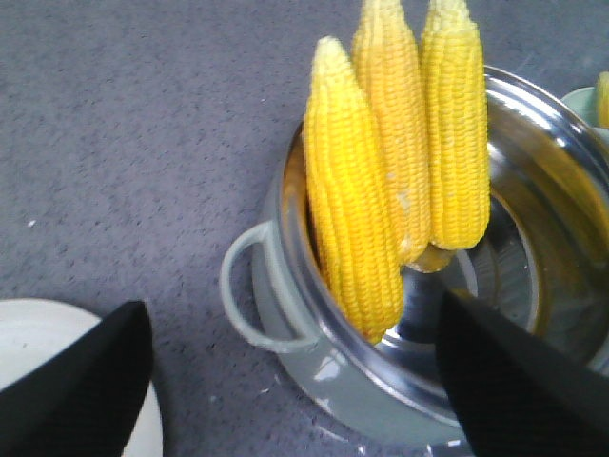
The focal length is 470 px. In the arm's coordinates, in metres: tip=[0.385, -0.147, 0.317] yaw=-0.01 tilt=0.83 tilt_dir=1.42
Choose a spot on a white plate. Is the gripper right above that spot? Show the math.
White plate: pixel (39, 327)
Spot straight below the gripper: (235, 397)
Offset right in the image ~ -0.135 m
Offset up in the image ~ 0.042 m
Image right, in the arm's axes = (cos(yaw), sin(yaw)) = (cos(-0.01), sin(-0.01)) = (1.000, -0.010)
Image up, in the arm's axes = (-sin(yaw), cos(yaw)) = (0.010, 1.000)
Move = offset right * image right + offset up * image up = -0.135 * (1.000, -0.010) + 0.042 * (0.010, 1.000) = (-0.135, 0.043) m
Goal = tip + move = (0.385, -0.147) + (-0.135, 0.043) = (0.250, -0.104) m
Distance to move = sqrt((-0.135)**2 + 0.043**2) = 0.142 m
Lined up (within 0.02 m)? 0.142 >= 0.02, so no
